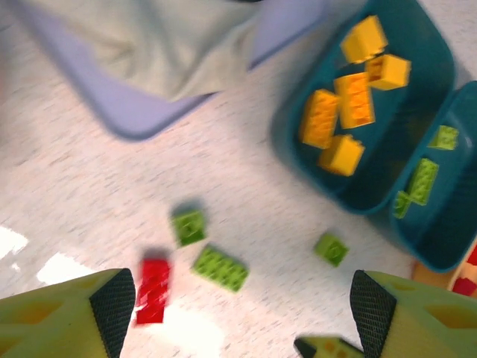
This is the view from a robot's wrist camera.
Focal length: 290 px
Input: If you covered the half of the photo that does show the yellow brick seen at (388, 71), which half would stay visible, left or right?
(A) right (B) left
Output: (B) left
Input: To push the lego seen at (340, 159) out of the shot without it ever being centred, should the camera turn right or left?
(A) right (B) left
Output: (B) left
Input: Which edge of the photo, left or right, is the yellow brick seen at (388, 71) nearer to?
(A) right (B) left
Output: (A) right
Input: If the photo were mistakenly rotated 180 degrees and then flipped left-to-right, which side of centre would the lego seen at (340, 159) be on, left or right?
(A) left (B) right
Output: (B) right
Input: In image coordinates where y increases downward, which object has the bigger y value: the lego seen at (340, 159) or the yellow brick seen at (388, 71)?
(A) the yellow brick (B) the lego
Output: (B) the lego
